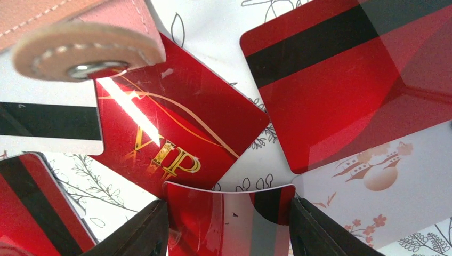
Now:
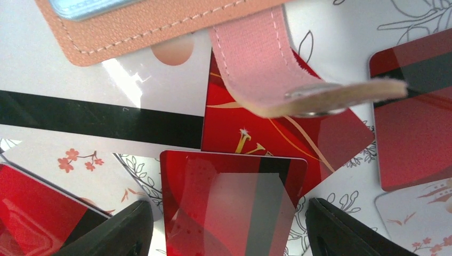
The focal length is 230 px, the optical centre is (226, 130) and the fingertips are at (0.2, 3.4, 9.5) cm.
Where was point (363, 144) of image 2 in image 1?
[260, 123]
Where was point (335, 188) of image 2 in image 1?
[247, 172]
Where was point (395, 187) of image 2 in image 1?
[305, 168]
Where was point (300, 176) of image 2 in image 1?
[206, 164]
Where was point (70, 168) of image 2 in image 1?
out of view
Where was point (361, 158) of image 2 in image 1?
[265, 138]
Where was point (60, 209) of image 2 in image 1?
out of view
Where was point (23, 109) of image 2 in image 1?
out of view
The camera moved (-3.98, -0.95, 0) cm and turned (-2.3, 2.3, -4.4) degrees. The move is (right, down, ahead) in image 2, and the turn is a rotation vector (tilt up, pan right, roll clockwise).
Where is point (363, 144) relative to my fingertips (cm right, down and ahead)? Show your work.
In image 1: (260, 123)
Lens distortion: small
With the camera's turn undone = (260, 123) rotated by (2.3, -2.3, 4.4) degrees = (251, 116)
Disparity in x = 251 − 363 = -112 px
Pixels from centre = 251 − 226 = 25 px
Depth = (focal length × move right − pixels from centre × move ahead) / disparity = (230 × (-3.98) − 25 × 0) / (-112) = (-915.4 − 0) / (-112) = -915.4 / (-112) = 8.2 cm
Right of the camera = (x − centre x) × depth / focal length = (363 − 226) × 8.2 / 230 = 4.9 cm
Down from the camera = (y − centre y) × depth / focal length = (144 − 130) × 8.2 / 230 = 0.5 cm
Offset = (right, down, depth) − fingertips = (4.9, 0.5, 8.2) − (0.2, 3.4, 9.5) = (4.7, -2.9, -1.3) cm
Would closing now pinch that exact spot? no
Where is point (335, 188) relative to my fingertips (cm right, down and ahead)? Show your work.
In image 1: (247, 172)
Lens distortion: small
With the camera's turn undone = (247, 172) rotated by (2.3, -2.3, 4.4) degrees = (235, 164)
Disparity in x = 235 − 335 = -100 px
Pixels from centre = 235 − 226 = 9 px
Depth = (focal length × move right − pixels from centre × move ahead) / disparity = (230 × (-3.98) − 9 × 0) / (-100) = (-915.4 − 0) / (-100) = -915.4 / (-100) = 9.2 cm
Right of the camera = (x − centre x) × depth / focal length = (335 − 226) × 9.2 / 230 = 4.4 cm
Down from the camera = (y − centre y) × depth / focal length = (188 − 130) × 9.2 / 230 = 2.3 cm
Offset = (right, down, depth) − fingertips = (4.4, 2.3, 9.2) − (0.2, 3.4, 9.5) = (4.2, -1.1, -0.3) cm
Would closing now pinch that exact spot? maybe
